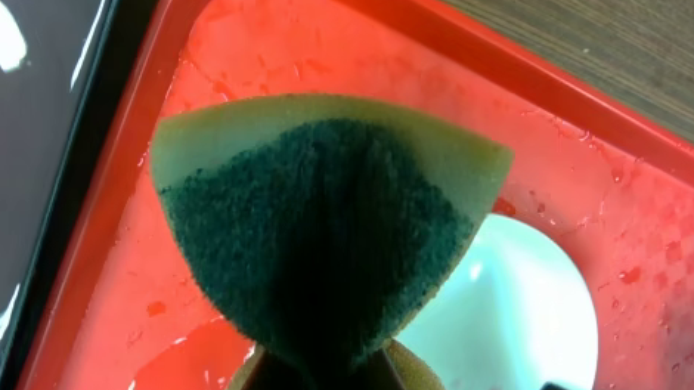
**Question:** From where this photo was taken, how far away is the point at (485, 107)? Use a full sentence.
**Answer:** From the lens, the point at (485, 107) is about 8.7 inches away.

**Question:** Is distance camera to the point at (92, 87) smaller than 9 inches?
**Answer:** Yes

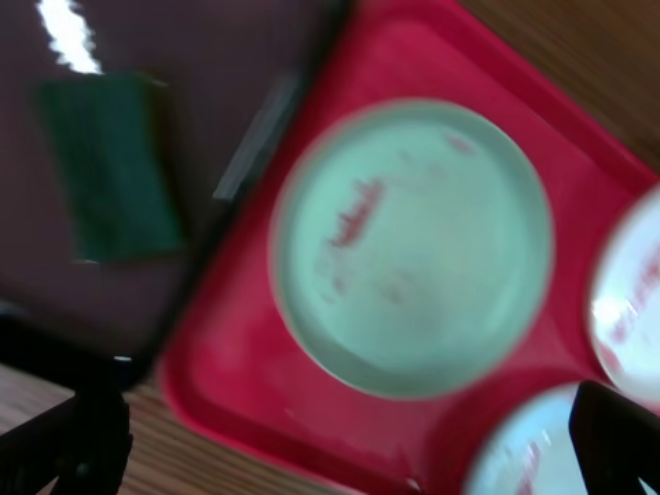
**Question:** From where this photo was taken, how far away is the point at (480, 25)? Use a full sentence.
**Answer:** From the lens, the point at (480, 25) is about 10.6 inches away.

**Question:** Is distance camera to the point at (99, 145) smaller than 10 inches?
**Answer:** Yes

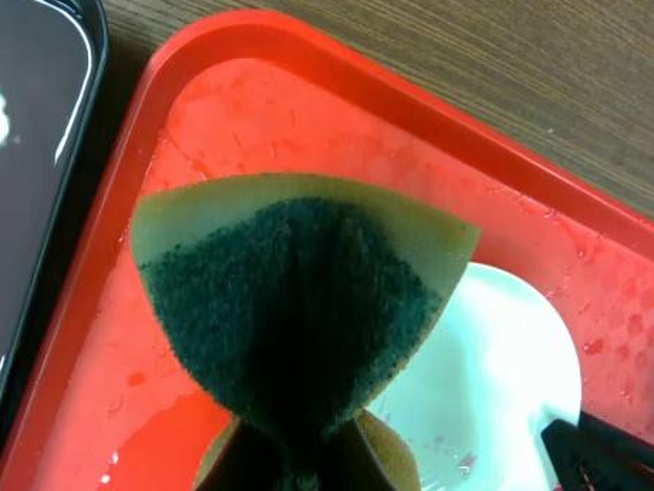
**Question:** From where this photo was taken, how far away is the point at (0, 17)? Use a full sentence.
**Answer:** From the lens, the point at (0, 17) is about 6.0 inches away.

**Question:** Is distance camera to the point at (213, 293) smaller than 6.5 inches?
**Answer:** Yes

